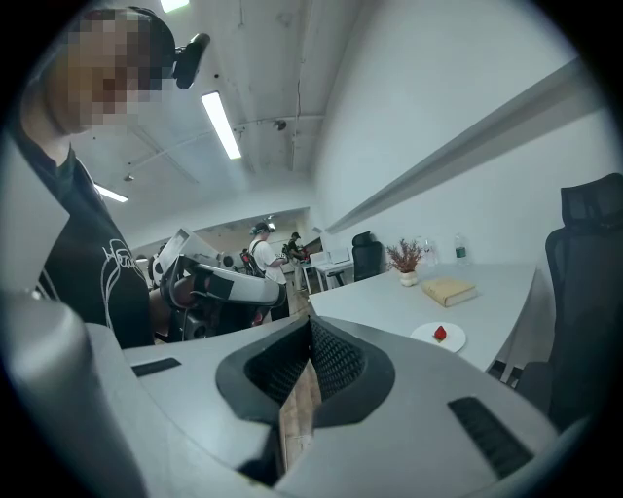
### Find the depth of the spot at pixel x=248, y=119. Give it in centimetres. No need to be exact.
~160 centimetres

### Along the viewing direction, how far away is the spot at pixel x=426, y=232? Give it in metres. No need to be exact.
~0.97 metres

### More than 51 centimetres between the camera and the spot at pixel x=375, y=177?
Yes

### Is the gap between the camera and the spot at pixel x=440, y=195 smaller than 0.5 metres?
No

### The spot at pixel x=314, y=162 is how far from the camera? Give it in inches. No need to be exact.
~106 inches

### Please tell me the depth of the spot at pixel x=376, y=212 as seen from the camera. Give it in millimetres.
~1554 millimetres

